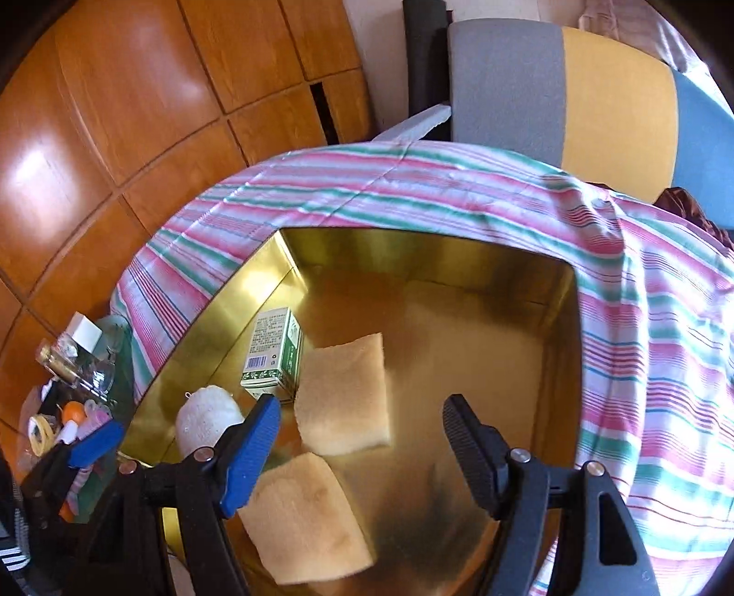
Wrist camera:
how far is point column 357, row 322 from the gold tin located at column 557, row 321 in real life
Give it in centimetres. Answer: About 16.4 cm, straight-line.
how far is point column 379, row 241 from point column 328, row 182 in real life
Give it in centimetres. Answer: About 26.0 cm, straight-line.
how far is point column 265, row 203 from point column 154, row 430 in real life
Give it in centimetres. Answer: About 39.6 cm, straight-line.
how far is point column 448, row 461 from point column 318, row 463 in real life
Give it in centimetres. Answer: About 8.0 cm, straight-line.
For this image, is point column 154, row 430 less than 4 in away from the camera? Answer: no
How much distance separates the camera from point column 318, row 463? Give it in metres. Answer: 0.128 m or so.
